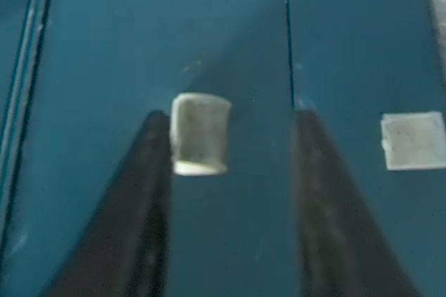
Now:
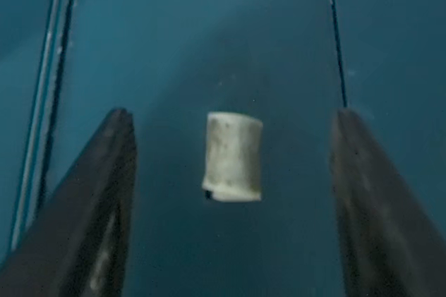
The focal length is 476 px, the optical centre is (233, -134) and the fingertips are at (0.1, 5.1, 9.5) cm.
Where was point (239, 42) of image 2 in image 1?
[207, 31]
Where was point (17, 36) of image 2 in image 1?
[0, 10]
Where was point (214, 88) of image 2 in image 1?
[181, 71]
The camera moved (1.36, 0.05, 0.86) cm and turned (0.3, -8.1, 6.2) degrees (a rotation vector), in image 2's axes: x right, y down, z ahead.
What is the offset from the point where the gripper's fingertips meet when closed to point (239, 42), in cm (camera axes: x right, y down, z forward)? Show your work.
In image 1: (207, 31)
Lens distortion: small
Corrected for the turn = (207, 31) rotated by (-0.3, 8.1, -6.2) degrees = (293, 33)
Disparity in x = 293 - 239 = 54 px
Pixels from centre = 293 - 233 = 60 px
Depth = (focal length · move right - pixels from centre · move ahead) / disparity = (476 · 1.36 - 60 · 0.86) / 54 = (647.36 - 51.6) / 54 = 595.76 / 54 = 11.0 cm
Right of the camera ≈ 0.2 cm
Down from the camera ≈ 3.8 cm
From the fingertips = (right, down, depth) - fingertips = (0.2, 3.8, 11.0) - (0.1, 5.1, 9.5) = (0.1, -1.3, 1.5) cm
Would the fingertips close on that exact spot? no
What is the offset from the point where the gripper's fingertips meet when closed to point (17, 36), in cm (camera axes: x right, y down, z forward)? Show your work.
In image 1: (0, 10)
Lens distortion: small
Corrected for the turn = (0, 10) rotated by (-0.3, 8.1, -6.2) degrees = (94, 24)
Disparity in x = 94 - 17 = 77 px
Pixels from centre = 94 - 233 = -139 px
Depth = (focal length · move right - pixels from centre · move ahead) / disparity = (476 · 1.36 - (-139) · 0.86) / 77 = (647.36 - (-119.54)) / 77 = 766.9 / 77 = 10.0 cm
Right of the camera ≈ -4.5 cm
Down from the camera ≈ 3.3 cm
From the fingertips = (right, down, depth) - fingertips = (-4.5, 3.3, 10.0) - (0.1, 5.1, 9.5) = (-4.6, -1.8, 0.5) cm
Would the fingertips close on that exact spot? maybe
